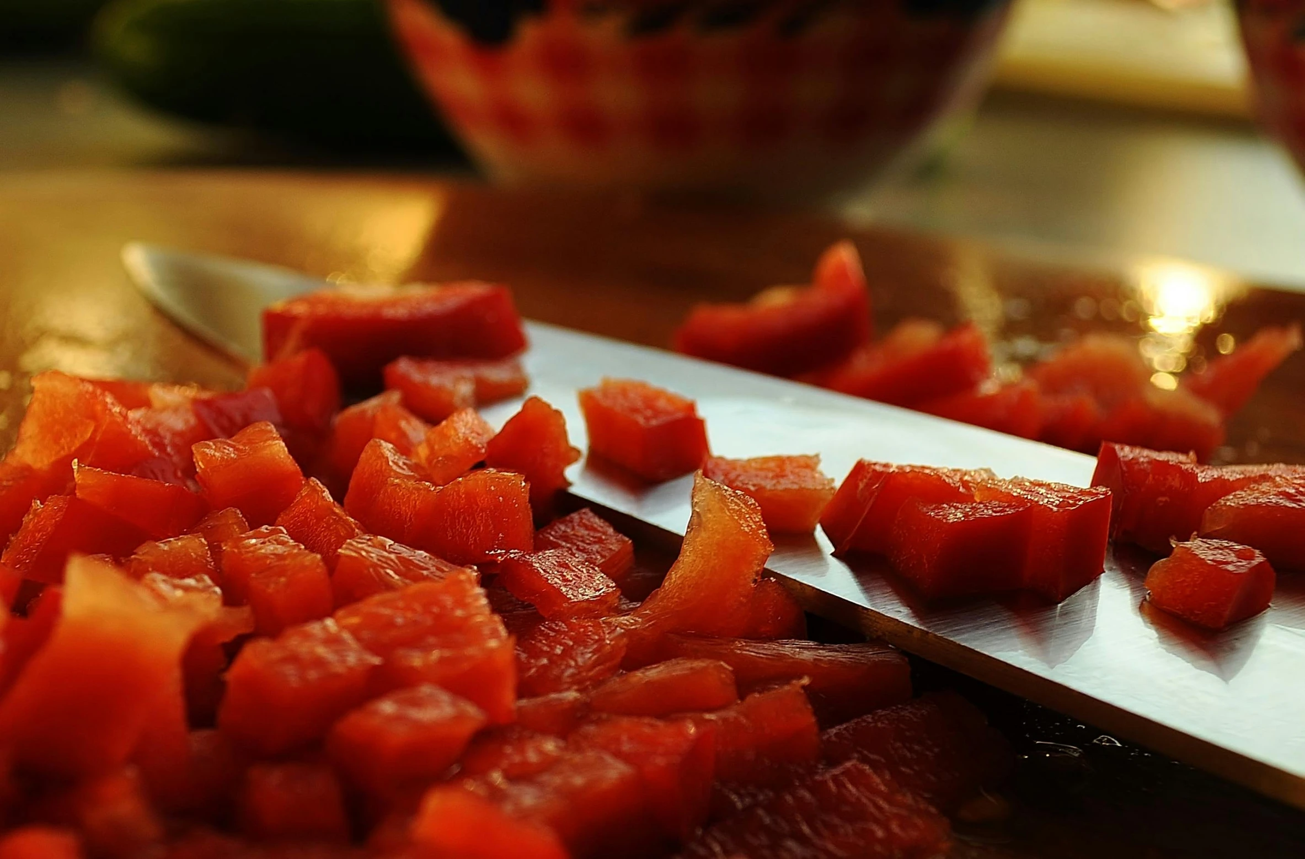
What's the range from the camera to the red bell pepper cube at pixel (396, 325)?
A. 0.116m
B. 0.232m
B
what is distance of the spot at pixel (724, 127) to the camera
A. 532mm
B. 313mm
B
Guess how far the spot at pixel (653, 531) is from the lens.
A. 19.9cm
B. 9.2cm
A
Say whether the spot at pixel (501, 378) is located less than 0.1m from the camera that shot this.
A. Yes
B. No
B
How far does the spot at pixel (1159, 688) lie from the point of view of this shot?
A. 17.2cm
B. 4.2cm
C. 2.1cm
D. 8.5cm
A
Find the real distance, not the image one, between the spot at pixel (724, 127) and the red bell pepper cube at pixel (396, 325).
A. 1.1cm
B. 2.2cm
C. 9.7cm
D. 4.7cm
C
